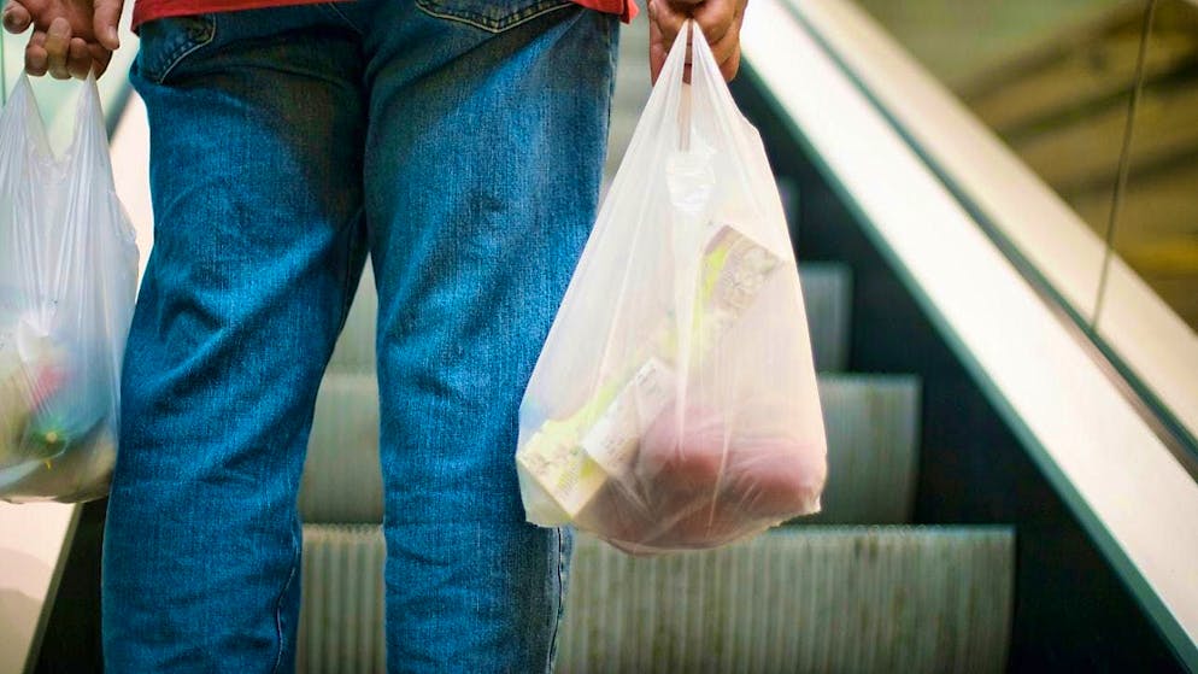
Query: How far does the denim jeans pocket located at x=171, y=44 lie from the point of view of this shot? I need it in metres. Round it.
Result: 1.5
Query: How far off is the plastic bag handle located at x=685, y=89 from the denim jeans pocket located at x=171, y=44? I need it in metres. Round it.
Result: 0.5
